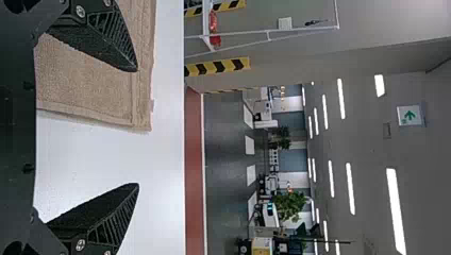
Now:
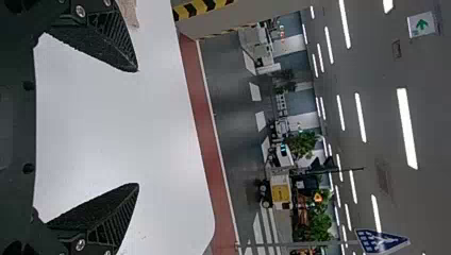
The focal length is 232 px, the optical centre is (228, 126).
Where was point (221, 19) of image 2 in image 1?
[228, 81]
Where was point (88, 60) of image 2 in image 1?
[96, 178]
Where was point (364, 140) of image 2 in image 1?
[352, 212]
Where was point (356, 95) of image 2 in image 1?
[348, 165]
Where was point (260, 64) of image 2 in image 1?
[258, 118]
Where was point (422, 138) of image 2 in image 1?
[411, 224]
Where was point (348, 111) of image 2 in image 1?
[338, 178]
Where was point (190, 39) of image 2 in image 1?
[196, 92]
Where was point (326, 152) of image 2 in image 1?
[313, 216]
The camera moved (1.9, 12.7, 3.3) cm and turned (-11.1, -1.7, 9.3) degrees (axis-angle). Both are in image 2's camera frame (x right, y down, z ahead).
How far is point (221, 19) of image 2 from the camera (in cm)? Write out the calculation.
Match in image 1: (228, 81)
Lens distortion: small
Corrected for the turn = (228, 81) rotated by (11.1, 1.7, -9.3) degrees = (224, 32)
Shift in y = 32 - 19 = 13 px
Pixels from centre = 32 - 126 = -94 px
Depth = (focal length * move down - pixels from centre * move ahead) / shift = (232 * 12.7 - (-94) * 3.3) / 13 = (2946.4 - (-310.2)) / 13 = 3256.6 / 13 = 250.5 cm
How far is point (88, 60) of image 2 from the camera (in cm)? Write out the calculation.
Match in image 1: (96, 178)
Lens distortion: small
Corrected for the turn = (96, 178) rotated by (11.1, 1.7, -9.3) degrees = (115, 151)
Shift in y = 151 - 60 = 91 px
Pixels from centre = 151 - 126 = 25 px
Depth = (focal length * move down - pixels from centre * move ahead) / shift = (232 * 12.7 - 25 * 3.3) / 91 = (2946.4 - 82.5) / 91 = 2863.9 / 91 = 31.5 cm
